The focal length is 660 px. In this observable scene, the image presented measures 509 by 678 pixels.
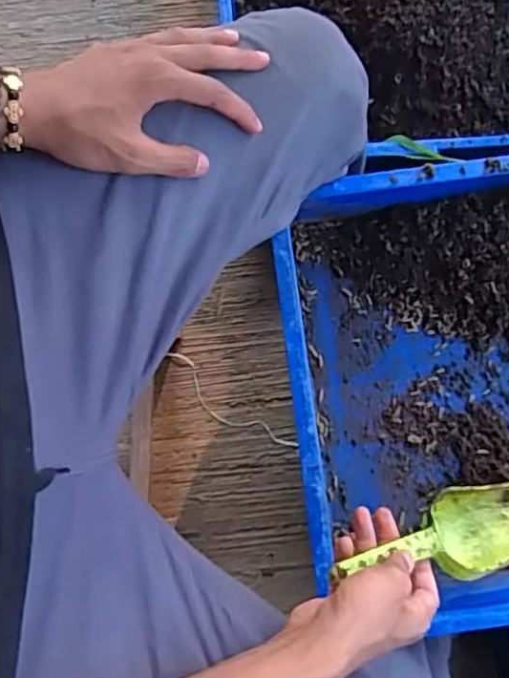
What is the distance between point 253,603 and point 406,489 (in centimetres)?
32.6

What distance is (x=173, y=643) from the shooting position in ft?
1.47

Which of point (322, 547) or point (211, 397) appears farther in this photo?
point (211, 397)

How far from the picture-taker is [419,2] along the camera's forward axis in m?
0.85

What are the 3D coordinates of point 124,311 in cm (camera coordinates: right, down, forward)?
(-8.5, -2.0, 43.6)

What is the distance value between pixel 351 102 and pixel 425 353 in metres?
0.36

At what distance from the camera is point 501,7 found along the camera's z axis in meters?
0.95

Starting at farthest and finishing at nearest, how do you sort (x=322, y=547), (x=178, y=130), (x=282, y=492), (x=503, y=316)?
(x=282, y=492)
(x=503, y=316)
(x=322, y=547)
(x=178, y=130)

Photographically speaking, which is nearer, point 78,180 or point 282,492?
point 78,180

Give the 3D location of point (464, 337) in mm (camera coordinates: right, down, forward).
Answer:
(248, -6, 775)

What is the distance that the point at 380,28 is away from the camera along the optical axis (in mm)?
860

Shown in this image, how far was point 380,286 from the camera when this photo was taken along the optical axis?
0.78 meters

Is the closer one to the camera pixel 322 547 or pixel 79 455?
pixel 79 455

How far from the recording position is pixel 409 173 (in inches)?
26.84

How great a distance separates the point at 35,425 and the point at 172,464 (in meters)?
0.59

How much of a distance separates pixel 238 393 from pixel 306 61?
576 mm

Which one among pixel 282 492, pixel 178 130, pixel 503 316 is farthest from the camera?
pixel 282 492

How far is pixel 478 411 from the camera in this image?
0.77 m

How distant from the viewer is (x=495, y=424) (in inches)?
30.26

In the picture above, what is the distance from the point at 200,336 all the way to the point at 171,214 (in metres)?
0.54

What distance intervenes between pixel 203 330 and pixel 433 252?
373 mm

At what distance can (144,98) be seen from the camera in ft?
1.31

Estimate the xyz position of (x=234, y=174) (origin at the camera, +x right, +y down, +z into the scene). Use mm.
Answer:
(-14, -121, 463)
